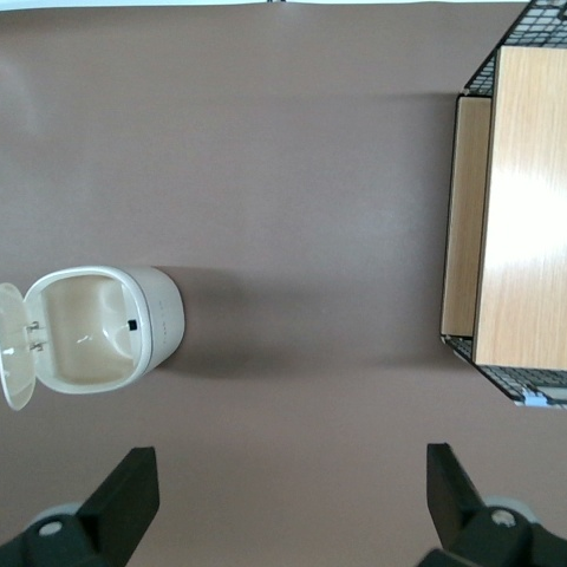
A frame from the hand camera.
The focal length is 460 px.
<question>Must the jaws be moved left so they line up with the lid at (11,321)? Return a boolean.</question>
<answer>true</answer>
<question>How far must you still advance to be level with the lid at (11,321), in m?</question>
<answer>It's 0.273 m.</answer>
